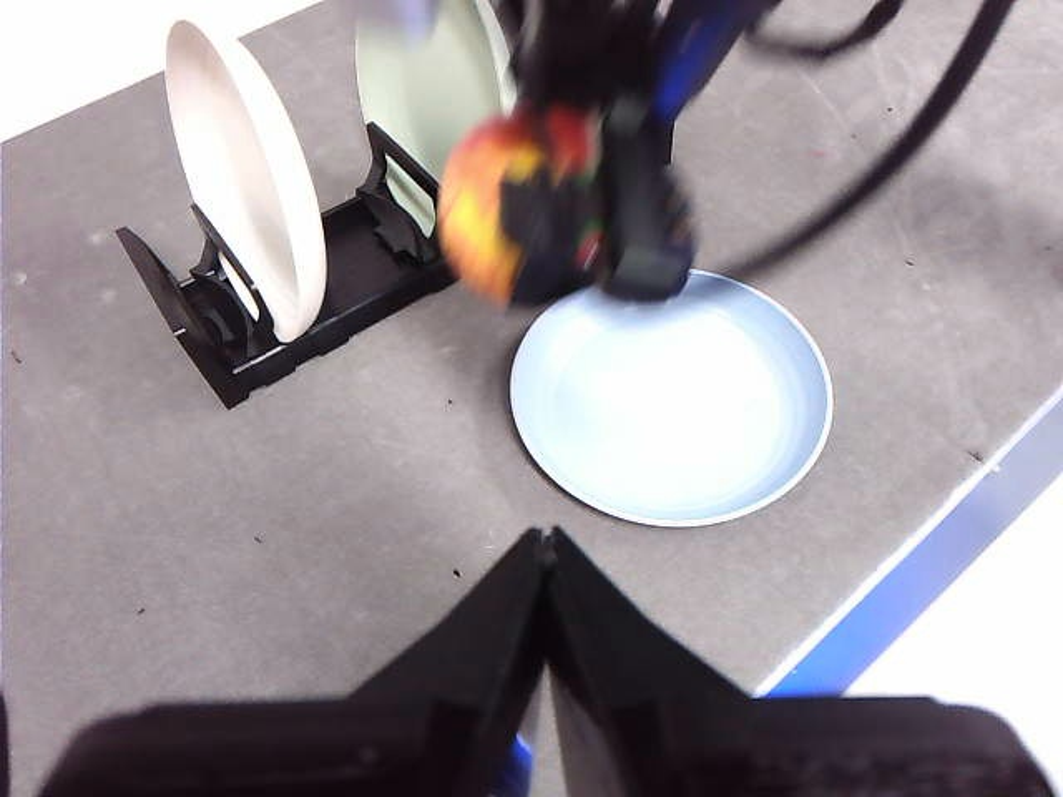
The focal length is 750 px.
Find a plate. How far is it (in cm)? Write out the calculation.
Pixel: (681, 410)
Edges: (516, 428), (828, 377)
Apparent size = √((828 − 516)² + (428 − 377)²) = 316 px
Real size ≈ 19.8 cm
Depth = focal length × real size ÷ apparent size = 750 × 19.8 ÷ 316 = 47.0 cm
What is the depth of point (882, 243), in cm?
55.6
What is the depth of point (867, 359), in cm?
49.9
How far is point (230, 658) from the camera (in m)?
0.417
